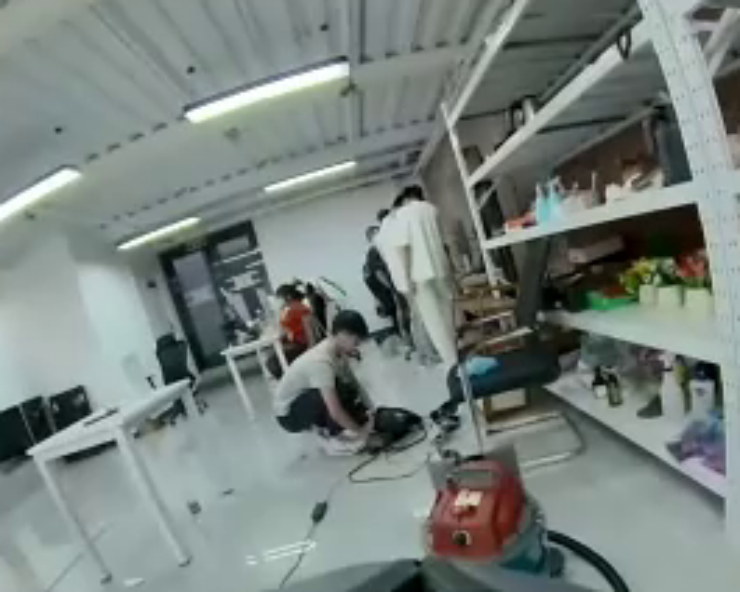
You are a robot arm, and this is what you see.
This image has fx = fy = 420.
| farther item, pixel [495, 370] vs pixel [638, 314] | pixel [495, 370] |
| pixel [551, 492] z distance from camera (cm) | 149 |
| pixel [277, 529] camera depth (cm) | 191 |
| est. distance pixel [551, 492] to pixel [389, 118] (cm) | 502 |
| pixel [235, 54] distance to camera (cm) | 303 |
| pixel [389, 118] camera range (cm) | 541 |
